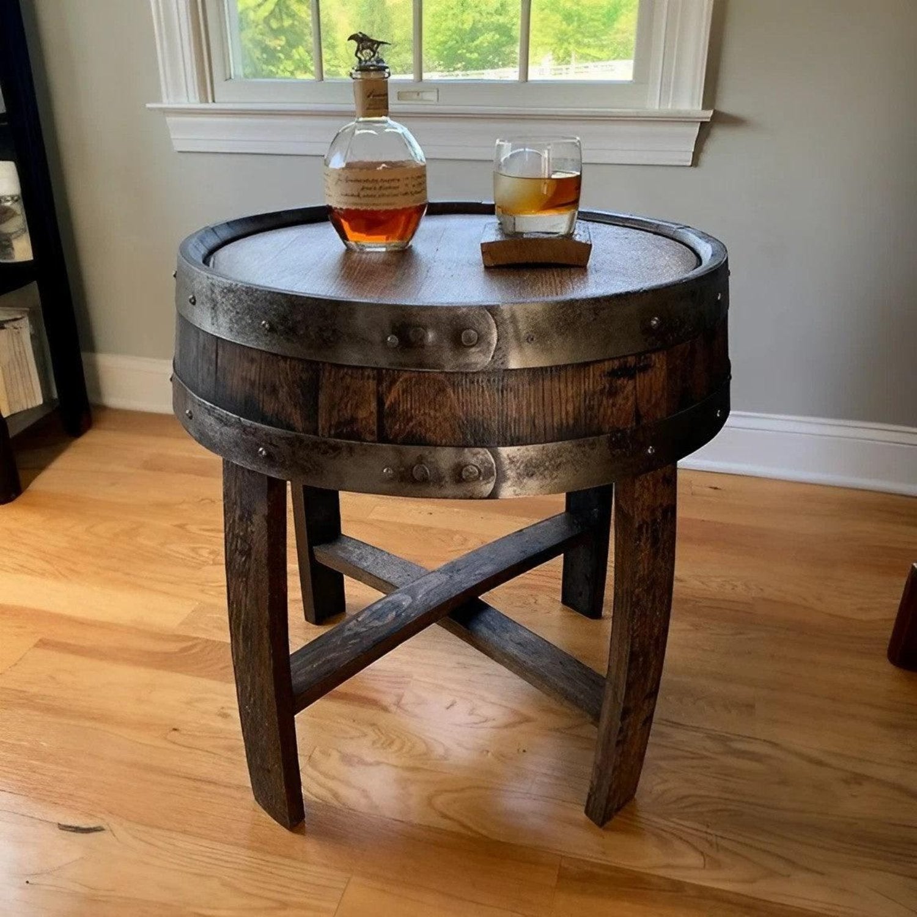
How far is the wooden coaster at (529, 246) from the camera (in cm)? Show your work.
Edges: (480, 244), (592, 244)
Physical size ≈ 11.8 cm
Size in the image = 592 - 480 = 112 px
Focal length ≈ 870 px
Distance = focal length × physical size / size in the image = 870 × 11.8 / 112 = 91.7 cm
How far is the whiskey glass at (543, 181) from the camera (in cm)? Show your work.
Edges: (537, 139), (537, 235)
Physical size ≈ 10.4 cm
Size in the image = 235 - 139 = 96 px
Distance = focal length × physical size / size in the image = 870 × 10.4 / 96 = 94.2 cm
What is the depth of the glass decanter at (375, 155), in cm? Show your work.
Edges: (367, 34), (375, 251)
Physical size ≈ 23.8 cm
Size in the image = √((375 - 367)² + (251 - 34)²) = 217 px
Distance = focal length × physical size / size in the image = 870 × 23.8 / 217 = 95.4 cm
